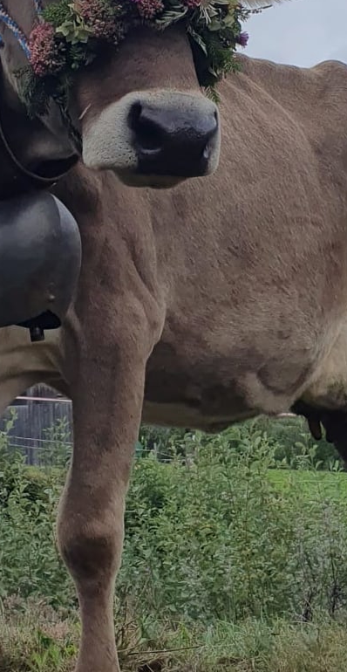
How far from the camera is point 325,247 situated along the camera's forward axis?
5084 millimetres

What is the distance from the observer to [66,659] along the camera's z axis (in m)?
4.32

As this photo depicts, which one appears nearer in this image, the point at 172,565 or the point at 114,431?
the point at 114,431

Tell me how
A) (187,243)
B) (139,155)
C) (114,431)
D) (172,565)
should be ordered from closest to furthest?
(139,155) < (114,431) < (187,243) < (172,565)

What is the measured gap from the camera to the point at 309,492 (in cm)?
1003

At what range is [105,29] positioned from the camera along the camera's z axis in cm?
303

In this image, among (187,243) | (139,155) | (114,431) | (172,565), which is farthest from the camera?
(172,565)

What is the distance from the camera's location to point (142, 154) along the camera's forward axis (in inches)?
115

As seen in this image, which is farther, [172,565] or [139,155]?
[172,565]

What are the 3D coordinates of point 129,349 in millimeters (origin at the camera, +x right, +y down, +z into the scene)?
(-131, 37, 3630)

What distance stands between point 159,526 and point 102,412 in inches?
159

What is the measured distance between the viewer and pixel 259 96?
204 inches

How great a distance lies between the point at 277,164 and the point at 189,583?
2676 millimetres

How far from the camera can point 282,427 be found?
59.2ft

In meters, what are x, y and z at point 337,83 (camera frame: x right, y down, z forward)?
(0.78, -1.19, 5.59)

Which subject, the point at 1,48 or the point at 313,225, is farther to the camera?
the point at 313,225

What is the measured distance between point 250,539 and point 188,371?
284cm

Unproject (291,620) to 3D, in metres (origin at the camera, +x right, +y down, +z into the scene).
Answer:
(0.63, 1.50, 6.67)

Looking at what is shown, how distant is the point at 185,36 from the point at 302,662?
229 centimetres

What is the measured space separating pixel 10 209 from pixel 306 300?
185cm

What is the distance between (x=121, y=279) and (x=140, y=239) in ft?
0.76

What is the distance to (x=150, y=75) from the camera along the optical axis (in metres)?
3.02

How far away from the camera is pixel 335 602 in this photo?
23.5 feet
